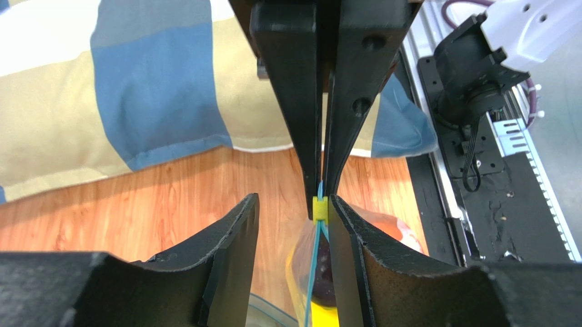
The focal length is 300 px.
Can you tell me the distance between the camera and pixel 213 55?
346 millimetres

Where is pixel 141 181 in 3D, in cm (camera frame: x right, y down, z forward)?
(-25.3, 2.6, 48.3)

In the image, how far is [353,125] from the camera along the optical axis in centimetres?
13.6

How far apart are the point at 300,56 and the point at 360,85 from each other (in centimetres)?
2.8

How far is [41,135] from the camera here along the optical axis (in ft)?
1.253

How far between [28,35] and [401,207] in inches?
21.71

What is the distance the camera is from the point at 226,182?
45.8 cm

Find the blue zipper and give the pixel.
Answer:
(316,266)

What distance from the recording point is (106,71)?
366 mm

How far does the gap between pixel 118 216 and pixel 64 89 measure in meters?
0.205

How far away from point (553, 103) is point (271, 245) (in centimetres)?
44.6

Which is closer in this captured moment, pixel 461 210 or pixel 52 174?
pixel 461 210

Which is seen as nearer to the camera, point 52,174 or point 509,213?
point 509,213

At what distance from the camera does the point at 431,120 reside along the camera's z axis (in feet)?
1.415

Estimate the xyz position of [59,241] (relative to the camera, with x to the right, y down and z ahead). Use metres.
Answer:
(-0.381, 0.121, 0.472)

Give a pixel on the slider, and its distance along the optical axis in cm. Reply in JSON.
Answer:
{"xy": [319, 208], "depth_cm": 17.0}

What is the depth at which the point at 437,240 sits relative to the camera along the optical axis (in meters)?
0.387

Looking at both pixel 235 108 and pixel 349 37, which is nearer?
pixel 349 37

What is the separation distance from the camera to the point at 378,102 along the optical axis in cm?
35.3
